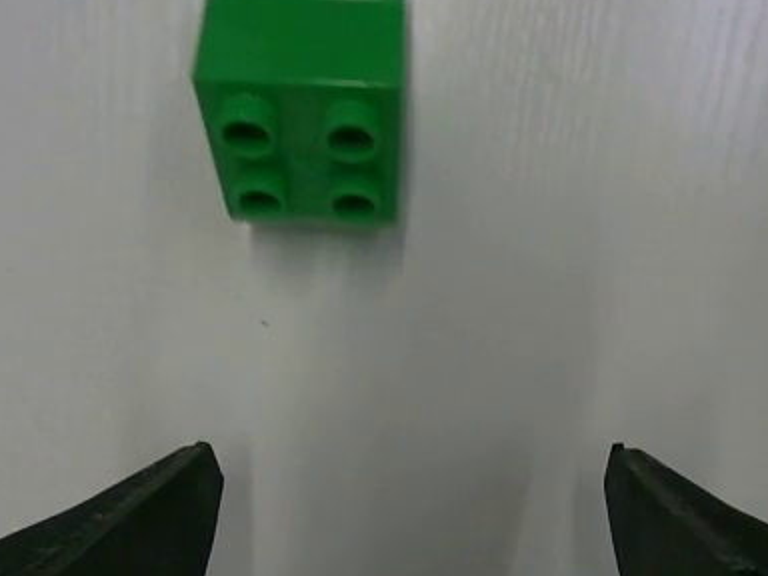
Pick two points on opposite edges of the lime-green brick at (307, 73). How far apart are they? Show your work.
Real span ≈ 3.1 cm
Opposite edges: (195, 67), (405, 79)
Span in pixels = √((405 − 195)² + (79 − 67)²) = 210 px
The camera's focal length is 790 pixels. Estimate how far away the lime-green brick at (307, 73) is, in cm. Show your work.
Depth = focal length × real span ÷ span in pixels = 790 × 3.1 ÷ 210 = 11.7 cm
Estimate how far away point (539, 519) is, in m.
0.18
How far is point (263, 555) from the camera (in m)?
0.18
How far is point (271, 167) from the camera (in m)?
0.13
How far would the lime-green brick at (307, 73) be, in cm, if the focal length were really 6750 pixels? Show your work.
Depth = focal length × real span ÷ span in pixels = 6750 × 3.1 ÷ 210 = 99.6 cm
